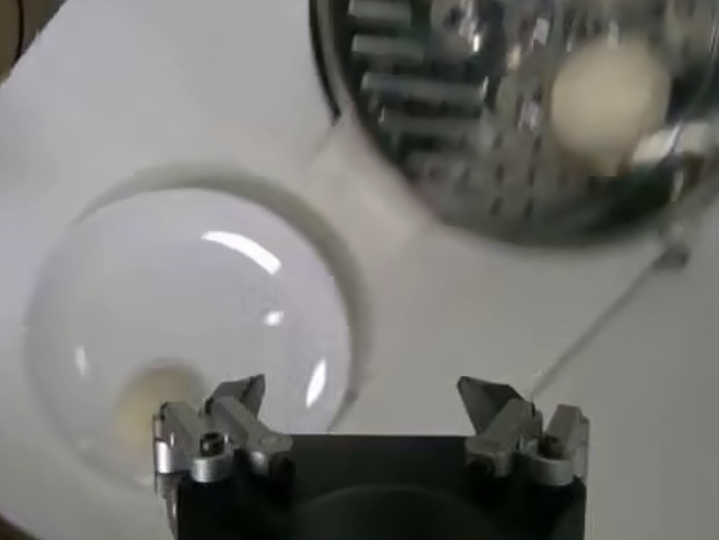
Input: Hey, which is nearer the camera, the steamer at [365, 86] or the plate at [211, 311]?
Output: The steamer
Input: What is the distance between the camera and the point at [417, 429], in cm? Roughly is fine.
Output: ~56 cm
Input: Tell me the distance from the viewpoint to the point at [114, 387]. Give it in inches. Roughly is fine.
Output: ~20 in
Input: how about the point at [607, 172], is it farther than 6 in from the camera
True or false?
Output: True
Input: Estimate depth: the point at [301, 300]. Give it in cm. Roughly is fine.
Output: ~51 cm
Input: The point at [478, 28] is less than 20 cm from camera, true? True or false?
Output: False
